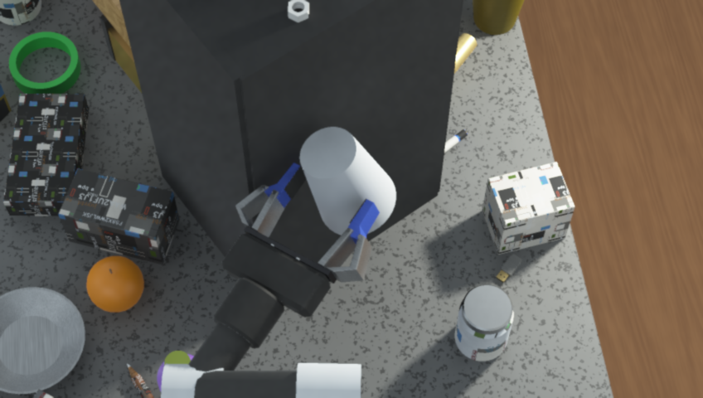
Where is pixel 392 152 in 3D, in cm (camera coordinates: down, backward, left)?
(-5.5, -160.6, -4.9)

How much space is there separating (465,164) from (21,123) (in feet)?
1.959

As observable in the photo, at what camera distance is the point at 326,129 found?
4.563ft

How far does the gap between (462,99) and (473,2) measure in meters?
0.139

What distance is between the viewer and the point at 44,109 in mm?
1822

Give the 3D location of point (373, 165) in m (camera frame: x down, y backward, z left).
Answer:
(-0.035, -1.408, -0.023)

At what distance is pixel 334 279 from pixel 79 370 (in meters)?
0.465

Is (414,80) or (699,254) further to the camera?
(699,254)

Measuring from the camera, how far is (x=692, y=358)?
2.694m

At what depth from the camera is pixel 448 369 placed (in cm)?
168.7

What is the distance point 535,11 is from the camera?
309.6 centimetres

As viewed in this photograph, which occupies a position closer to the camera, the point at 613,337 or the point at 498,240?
the point at 498,240

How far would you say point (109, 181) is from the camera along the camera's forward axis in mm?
1724

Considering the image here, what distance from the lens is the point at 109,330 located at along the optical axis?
67.35 inches

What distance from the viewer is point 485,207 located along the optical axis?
1770 mm

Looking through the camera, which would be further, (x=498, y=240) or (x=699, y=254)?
(x=699, y=254)

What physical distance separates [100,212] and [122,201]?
0.030 metres
